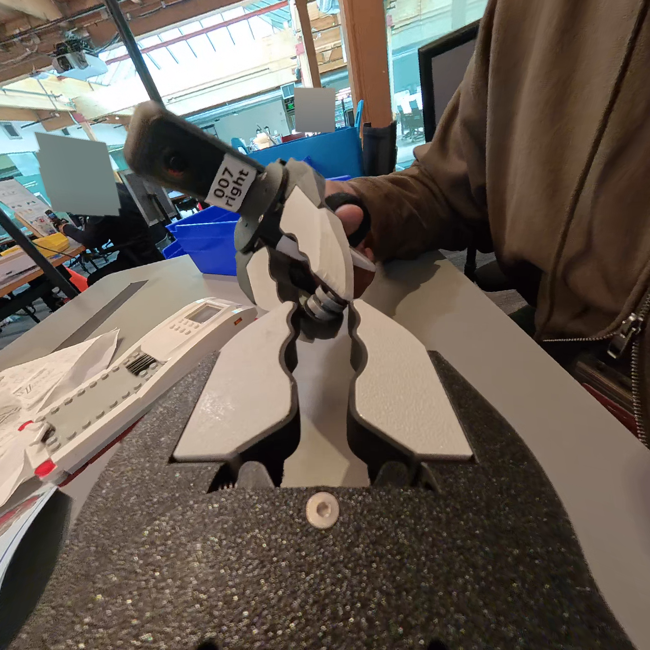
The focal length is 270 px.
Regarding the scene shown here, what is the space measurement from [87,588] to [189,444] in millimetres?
26

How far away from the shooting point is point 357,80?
1.377 m

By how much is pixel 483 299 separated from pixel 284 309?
0.836ft

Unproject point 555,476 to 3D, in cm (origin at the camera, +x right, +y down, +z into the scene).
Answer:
(13.0, 8.5, 15.4)

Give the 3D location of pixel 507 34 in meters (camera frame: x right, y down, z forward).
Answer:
(0.145, -0.232, 0.217)

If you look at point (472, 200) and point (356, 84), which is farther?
point (356, 84)

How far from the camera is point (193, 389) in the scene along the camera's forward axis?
0.079 metres

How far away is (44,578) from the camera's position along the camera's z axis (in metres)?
0.171

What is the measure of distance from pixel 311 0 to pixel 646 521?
6.891 m

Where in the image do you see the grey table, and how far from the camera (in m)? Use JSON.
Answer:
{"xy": [457, 316], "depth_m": 0.278}

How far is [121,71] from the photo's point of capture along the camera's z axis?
15.697 feet

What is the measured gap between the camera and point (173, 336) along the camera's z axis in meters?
0.213

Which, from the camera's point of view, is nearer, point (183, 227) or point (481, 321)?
point (481, 321)

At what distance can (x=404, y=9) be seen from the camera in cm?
357.3

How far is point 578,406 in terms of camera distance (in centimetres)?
18.1

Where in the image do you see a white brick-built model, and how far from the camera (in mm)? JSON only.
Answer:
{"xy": [105, 380], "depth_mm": 198}

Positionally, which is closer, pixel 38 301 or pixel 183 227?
pixel 183 227

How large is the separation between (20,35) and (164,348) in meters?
6.719

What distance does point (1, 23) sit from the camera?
3.713 m
